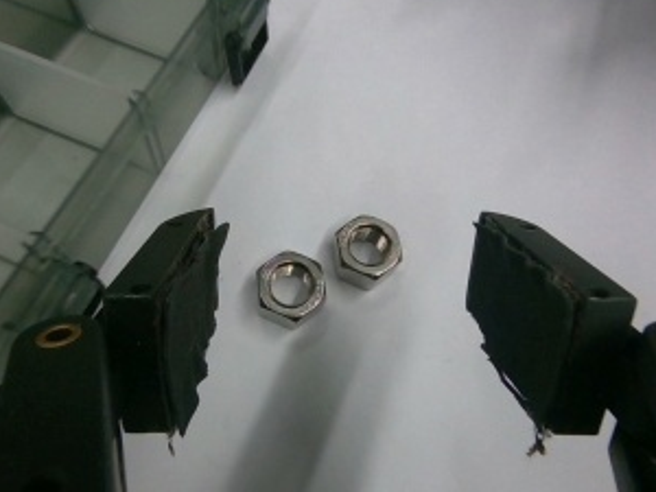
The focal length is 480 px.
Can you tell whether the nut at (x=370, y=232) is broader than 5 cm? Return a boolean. False
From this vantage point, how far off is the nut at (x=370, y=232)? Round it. Its depth is about 16 cm.
